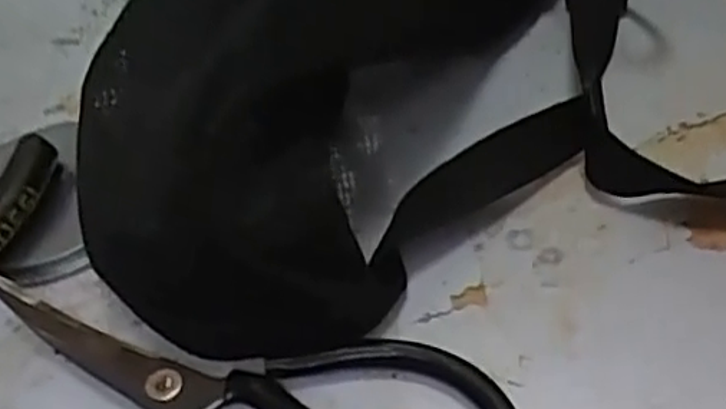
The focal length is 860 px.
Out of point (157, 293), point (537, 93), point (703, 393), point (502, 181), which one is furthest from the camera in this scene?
point (537, 93)

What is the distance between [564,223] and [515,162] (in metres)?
0.030

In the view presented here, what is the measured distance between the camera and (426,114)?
36.7cm

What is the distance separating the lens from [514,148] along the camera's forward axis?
0.325 m

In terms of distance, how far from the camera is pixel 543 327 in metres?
0.292

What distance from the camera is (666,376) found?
0.887 feet

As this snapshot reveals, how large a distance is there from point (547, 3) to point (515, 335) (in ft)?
0.587

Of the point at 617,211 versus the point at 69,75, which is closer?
the point at 617,211

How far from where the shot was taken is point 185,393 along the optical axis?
28.9 cm

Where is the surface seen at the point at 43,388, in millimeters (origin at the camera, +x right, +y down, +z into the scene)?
(-107, 63, 309)

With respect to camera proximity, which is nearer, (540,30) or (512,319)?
(512,319)

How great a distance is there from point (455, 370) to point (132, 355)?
0.110 m

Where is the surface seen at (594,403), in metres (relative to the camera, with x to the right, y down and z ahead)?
(0.075, 0.065, 0.268)

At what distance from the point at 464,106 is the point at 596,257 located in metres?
0.097

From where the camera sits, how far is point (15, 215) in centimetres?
34.1

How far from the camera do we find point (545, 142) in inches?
12.78

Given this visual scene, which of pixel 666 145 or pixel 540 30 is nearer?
pixel 666 145

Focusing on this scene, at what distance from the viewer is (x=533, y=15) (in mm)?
394

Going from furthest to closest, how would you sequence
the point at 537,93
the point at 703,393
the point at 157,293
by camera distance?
the point at 537,93, the point at 157,293, the point at 703,393

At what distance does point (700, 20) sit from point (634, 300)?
16.2cm

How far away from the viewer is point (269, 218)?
0.278 metres

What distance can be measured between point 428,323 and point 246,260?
0.067 m

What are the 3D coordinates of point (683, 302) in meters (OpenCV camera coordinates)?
(0.113, 0.034, 0.288)
